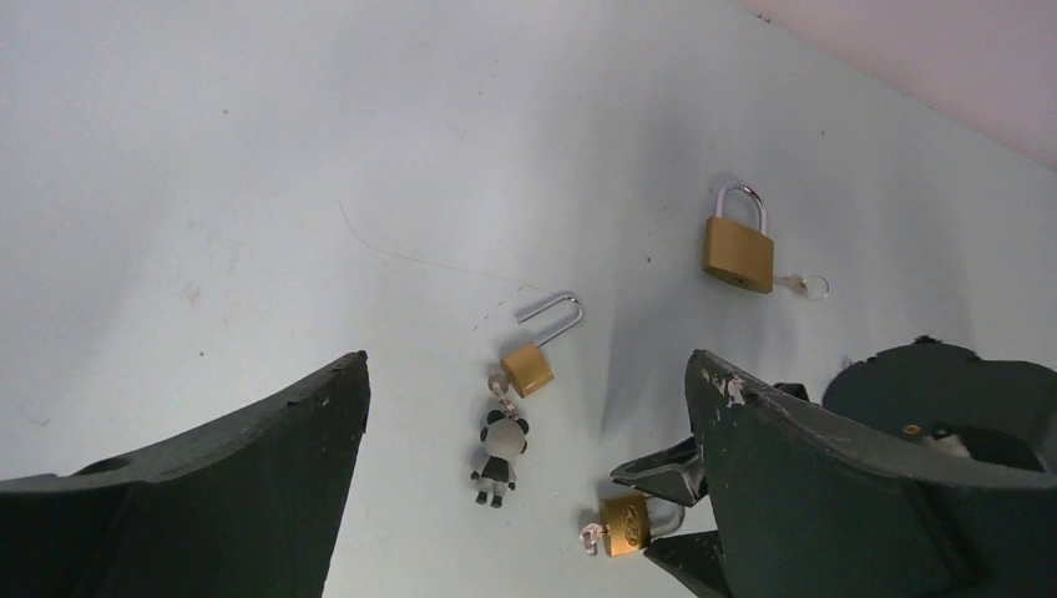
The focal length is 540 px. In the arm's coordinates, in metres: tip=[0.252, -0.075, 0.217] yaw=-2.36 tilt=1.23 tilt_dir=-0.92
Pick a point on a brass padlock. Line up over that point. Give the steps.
Brass padlock: at (628, 528)
Spot straight below the gripper: (416, 435)
Gap right in the picture ≈ 0.143 m
Gap up in the picture ≈ -0.057 m
Picture right, in the arm's axes = (cos(yaw), sin(yaw)) = (cos(-2.36), sin(-2.36)) = (-0.710, -0.704)
Picture up, in the arm's axes = (-sin(yaw), cos(yaw)) = (0.704, -0.710)
Move = gap right × picture right + gap up × picture up = 0.143 × (-0.710, -0.704) + (-0.057) × (0.704, -0.710) = (-0.142, -0.060) m
Goal = tip + move = (0.252, -0.075) + (-0.142, -0.060) = (0.110, -0.135) m
Length of the move = √((-0.142)² + (-0.060)²) = 0.154 m
Lined up already (within 0.02 m)? 0.154 ≥ 0.02, so no
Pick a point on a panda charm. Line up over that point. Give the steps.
Panda charm: at (504, 432)
Spot straight below the gripper: (416, 435)
Gap right in the picture ≈ 0.054 m
Gap up in the picture ≈ 0.002 m
Picture right, in the arm's axes = (cos(yaw), sin(yaw)) = (cos(-2.36), sin(-2.36)) = (-0.710, -0.704)
Picture up, in the arm's axes = (-sin(yaw), cos(yaw)) = (0.704, -0.710)
Move = gap right × picture right + gap up × picture up = 0.054 × (-0.710, -0.704) + 0.002 × (0.704, -0.710) = (-0.037, -0.039) m
Goal = tip + move = (0.252, -0.075) + (-0.037, -0.039) = (0.215, -0.114) m
Length of the move = √((-0.037)² + (-0.039)²) = 0.054 m
Lined up already (within 0.02 m)? 0.054 ≥ 0.02, so no
